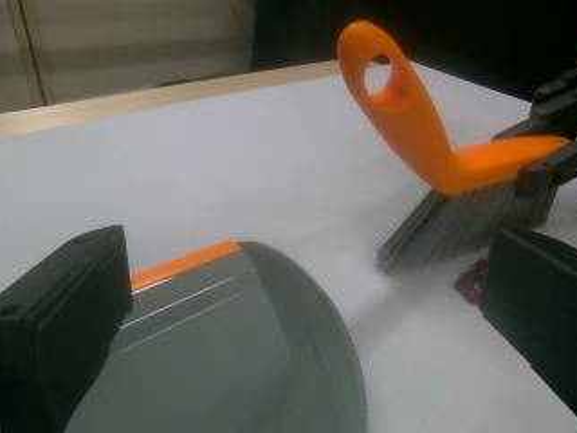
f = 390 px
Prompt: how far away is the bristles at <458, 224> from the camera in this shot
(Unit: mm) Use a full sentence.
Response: Relative to the camera, the bristles at <458, 224> sits at a depth of 251 mm.

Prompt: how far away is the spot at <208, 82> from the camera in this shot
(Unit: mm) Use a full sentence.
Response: Relative to the camera, the spot at <208, 82> sits at a depth of 527 mm.

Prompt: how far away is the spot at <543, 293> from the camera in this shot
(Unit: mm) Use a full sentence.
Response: Relative to the camera, the spot at <543, 293> sits at a depth of 72 mm.

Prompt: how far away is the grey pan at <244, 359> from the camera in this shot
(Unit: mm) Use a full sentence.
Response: Relative to the camera, the grey pan at <244, 359> sits at a depth of 181 mm.

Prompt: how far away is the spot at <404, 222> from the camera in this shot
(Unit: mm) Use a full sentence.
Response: Relative to the camera, the spot at <404, 222> sits at a depth of 248 mm.

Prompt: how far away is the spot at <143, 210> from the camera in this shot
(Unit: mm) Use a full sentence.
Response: Relative to the camera, the spot at <143, 210> sits at a depth of 259 mm.

